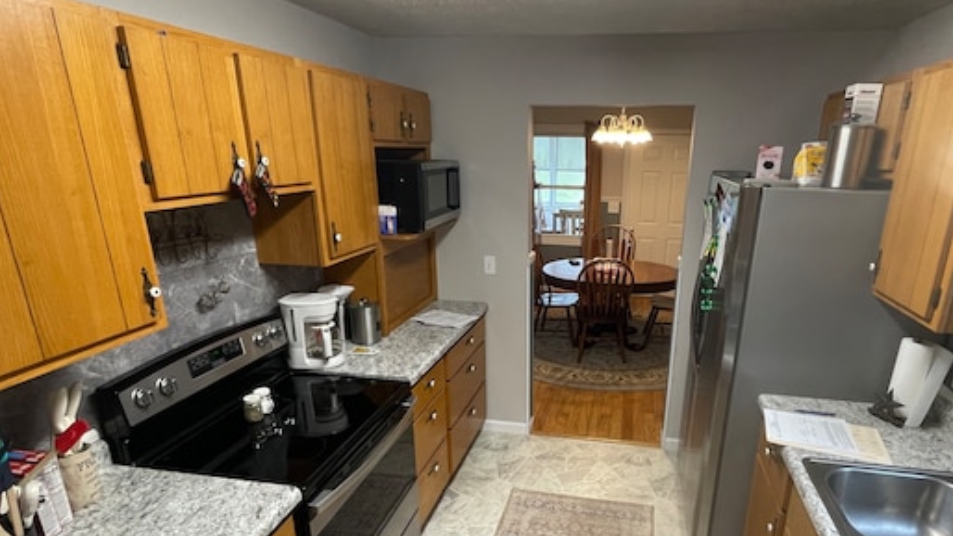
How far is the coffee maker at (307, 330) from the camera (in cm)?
223.0
